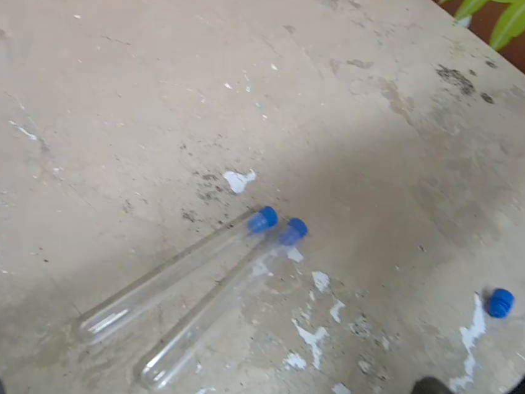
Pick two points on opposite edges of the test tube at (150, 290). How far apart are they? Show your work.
True size ≈ 15.8 cm
Edges: (80, 335), (275, 210)
Size in pixels = √((275 - 80)² + (335 - 210)²) = 232 px
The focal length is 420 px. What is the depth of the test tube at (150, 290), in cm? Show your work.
Depth = focal length · true size / size in pixels = 420 · 15.8 / 232 = 28.6 cm
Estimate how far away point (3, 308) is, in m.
0.243
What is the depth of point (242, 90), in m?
0.420
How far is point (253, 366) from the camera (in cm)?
26.4
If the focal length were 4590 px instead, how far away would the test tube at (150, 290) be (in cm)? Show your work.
Depth = focal length · true size / size in pixels = 4590 · 15.8 / 232 = 312.6 cm
